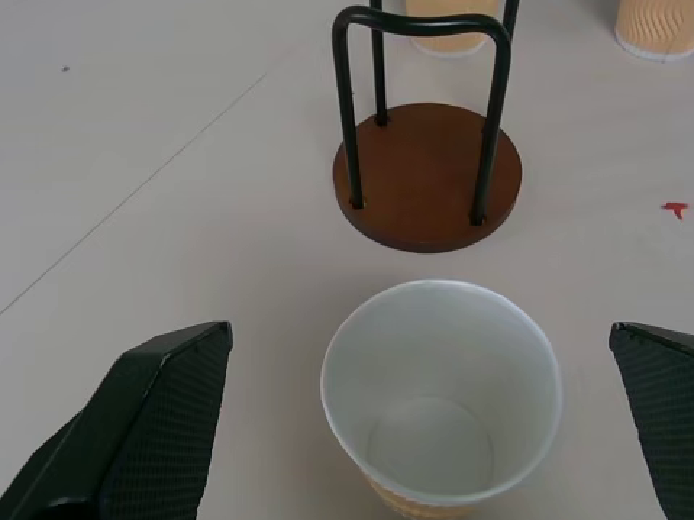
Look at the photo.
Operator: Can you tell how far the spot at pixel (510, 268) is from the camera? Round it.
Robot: 29 cm.
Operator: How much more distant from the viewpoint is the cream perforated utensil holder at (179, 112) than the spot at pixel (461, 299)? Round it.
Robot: Cream perforated utensil holder not visible.
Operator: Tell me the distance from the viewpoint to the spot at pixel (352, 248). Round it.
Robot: 31 cm.
